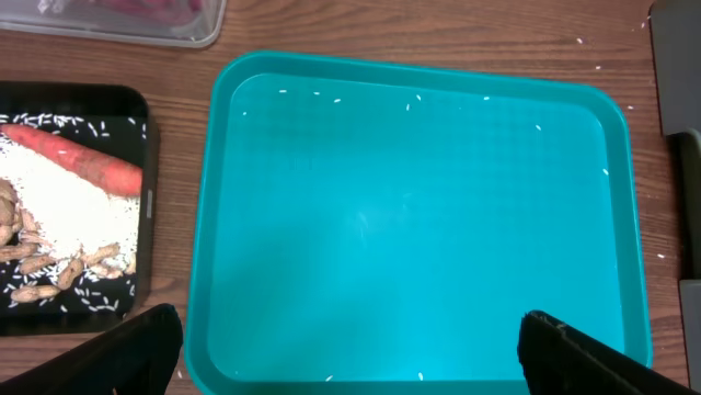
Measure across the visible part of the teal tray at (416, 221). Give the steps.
Real span ~ 41.1 cm
Opposite edges: (196, 223), (638, 223)
Span in pixels = 638 - 196 = 442 px
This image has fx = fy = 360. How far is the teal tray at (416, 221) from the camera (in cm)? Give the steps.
Depth = focal length * real span / span in pixels = 360 * 41.1 / 442 = 33.5 cm
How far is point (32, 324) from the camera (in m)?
0.269
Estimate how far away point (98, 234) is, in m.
0.285
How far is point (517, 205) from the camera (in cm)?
34.8
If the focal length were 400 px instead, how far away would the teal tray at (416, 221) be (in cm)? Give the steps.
Depth = focal length * real span / span in pixels = 400 * 41.1 / 442 = 37.2 cm
